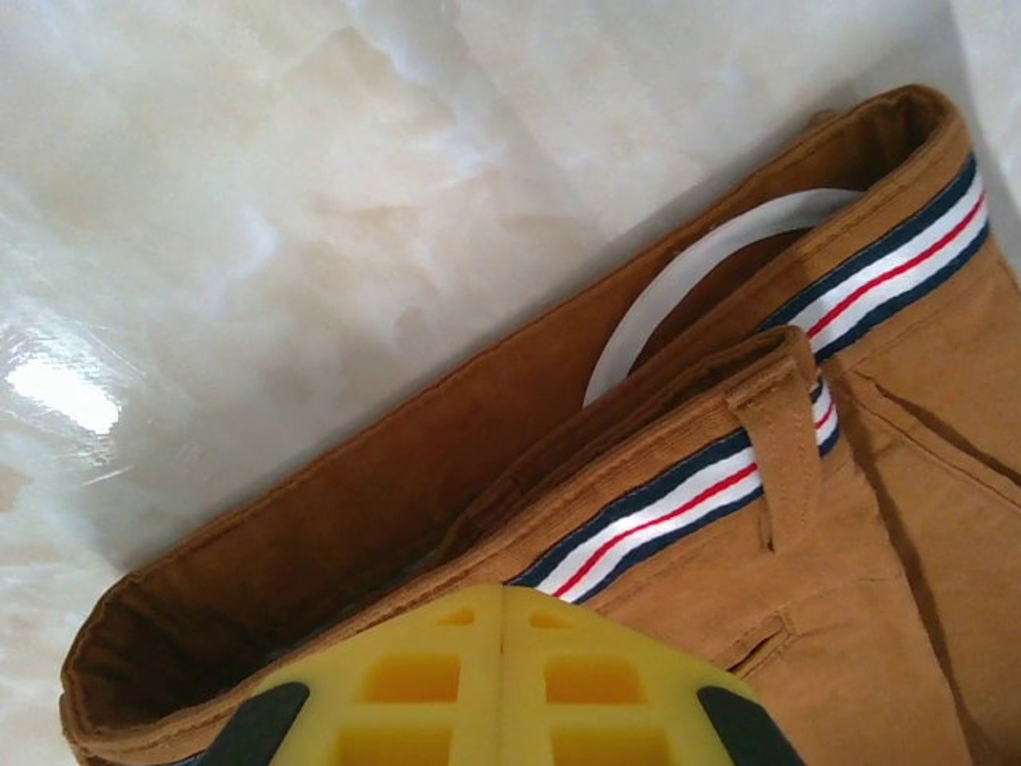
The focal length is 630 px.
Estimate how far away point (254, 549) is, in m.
0.146
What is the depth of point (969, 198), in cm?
12.0
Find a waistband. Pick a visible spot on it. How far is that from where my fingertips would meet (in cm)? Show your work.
Where the fingertips would meet: pixel (505, 617), depth ≈ 9.4 cm
Waistband: pixel (463, 471), depth ≈ 14.7 cm
Forward = object depth - fingertip depth = 14.7 - 9.4 = 5.3 cm
Right of the fingertips ≈ -0.9 cm
Down from the fingertips ≈ -1.5 cm
Distance = √(forward² + right² + down²) = √(5.3² + (-0.9)² + (-1.5)²) = 5.6 cm
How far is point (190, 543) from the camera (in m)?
0.142
